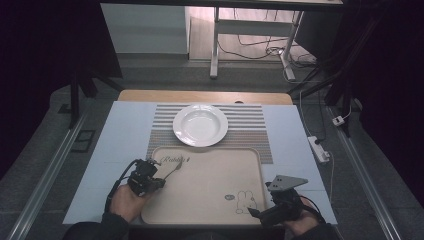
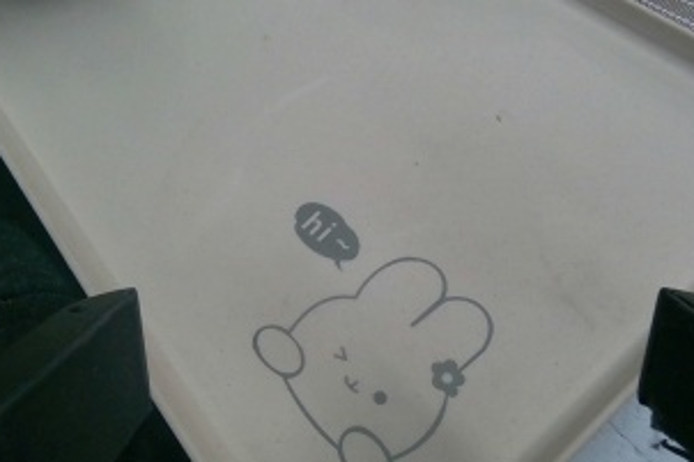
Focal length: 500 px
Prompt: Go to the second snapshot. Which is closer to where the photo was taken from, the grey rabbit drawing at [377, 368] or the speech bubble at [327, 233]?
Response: The grey rabbit drawing

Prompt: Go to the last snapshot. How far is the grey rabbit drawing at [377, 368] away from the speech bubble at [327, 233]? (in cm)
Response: 5.8 centimeters

